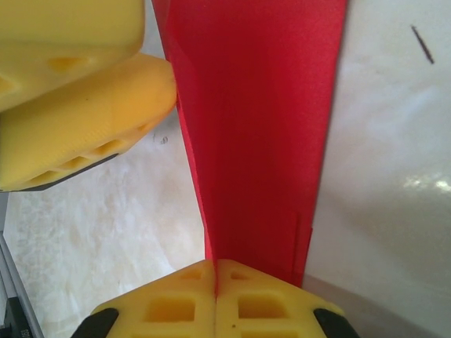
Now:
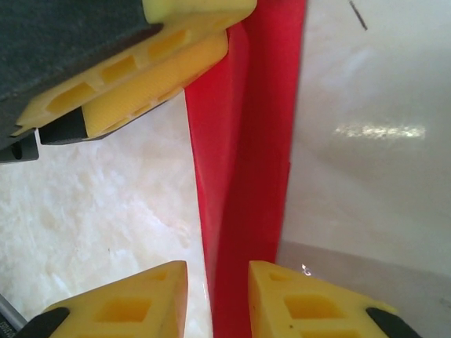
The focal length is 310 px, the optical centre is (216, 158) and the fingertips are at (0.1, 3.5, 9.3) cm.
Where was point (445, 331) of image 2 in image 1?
out of view
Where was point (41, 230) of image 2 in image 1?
[69, 246]
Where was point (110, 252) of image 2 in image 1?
[119, 285]
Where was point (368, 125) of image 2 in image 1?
[425, 182]
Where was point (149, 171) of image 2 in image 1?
[166, 205]
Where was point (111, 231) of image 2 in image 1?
[124, 262]
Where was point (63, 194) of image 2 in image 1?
[90, 214]
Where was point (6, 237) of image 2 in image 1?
[42, 244]
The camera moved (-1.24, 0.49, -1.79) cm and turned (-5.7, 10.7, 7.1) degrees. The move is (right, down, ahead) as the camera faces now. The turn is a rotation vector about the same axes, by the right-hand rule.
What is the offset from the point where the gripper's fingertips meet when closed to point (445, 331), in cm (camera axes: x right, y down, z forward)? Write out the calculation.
Same point in image 1: out of view, so can't triangulate
Estimated depth ≈ 7.9 cm
Right of the camera = (x - centre x) * depth / focal length = (445 - 216) * 7.9 / 310 = 5.8 cm
Down from the camera = (y - centre y) * depth / focal length = (331 - 158) * 7.9 / 310 = 4.4 cm
Offset = (right, down, depth) - fingertips = (5.8, 4.4, 7.9) - (0.1, 3.5, 9.3) = (5.7, 0.9, -1.4) cm
Would closing now pinch that exact spot? no
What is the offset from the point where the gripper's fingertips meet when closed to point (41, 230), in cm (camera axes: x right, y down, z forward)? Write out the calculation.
Same point in image 1: (69, 246)
Lens distortion: small
Corrected for the turn = (69, 246) rotated by (5.7, -10.7, -7.1) degrees = (8, 244)
Parallax in x = 8 - 41 = -33 px
Pixels from centre = 8 - 216 = -208 px
Depth = (focal length * move right - pixels from centre * move ahead) / parallax = (310 * (-1.24) - (-208) * (-1.79)) / (-33) = (-384.4 - 372.32) / (-33) = -756.72 / (-33) = 22.9 cm
Right of the camera ≈ -13.1 cm
Down from the camera ≈ 5.4 cm
Offset = (right, down, depth) - fingertips = (-13.1, 5.4, 22.9) - (0.1, 3.5, 9.3) = (-13.2, 1.9, 13.6) cm
Would closing now pinch that exact spot? no
